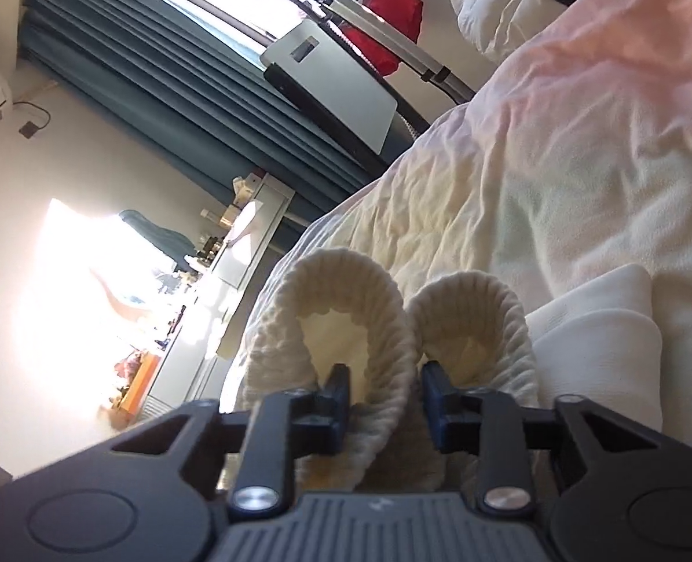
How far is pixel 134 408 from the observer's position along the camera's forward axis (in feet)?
4.00

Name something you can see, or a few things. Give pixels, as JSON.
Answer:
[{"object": "ribbed cuffs", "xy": [352, 307]}]

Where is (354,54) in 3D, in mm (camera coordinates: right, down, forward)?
(13, -606, 1040)

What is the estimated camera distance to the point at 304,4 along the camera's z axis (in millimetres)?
1057

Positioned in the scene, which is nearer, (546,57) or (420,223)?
(546,57)

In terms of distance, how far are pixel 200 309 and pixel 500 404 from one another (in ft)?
4.81

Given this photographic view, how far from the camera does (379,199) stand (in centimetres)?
49.6

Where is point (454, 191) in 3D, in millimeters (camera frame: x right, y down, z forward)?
(92, -77, 353)

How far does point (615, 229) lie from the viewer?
19.0cm

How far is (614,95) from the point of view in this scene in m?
0.21

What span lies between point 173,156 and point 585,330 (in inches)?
85.24

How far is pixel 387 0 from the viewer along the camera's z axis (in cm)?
113.9

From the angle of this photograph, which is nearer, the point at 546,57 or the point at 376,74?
the point at 546,57

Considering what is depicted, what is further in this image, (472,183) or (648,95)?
(472,183)

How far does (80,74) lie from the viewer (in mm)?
1678

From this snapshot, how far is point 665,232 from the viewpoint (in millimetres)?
160

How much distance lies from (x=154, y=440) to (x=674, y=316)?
0.613 feet

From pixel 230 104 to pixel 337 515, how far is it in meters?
1.87
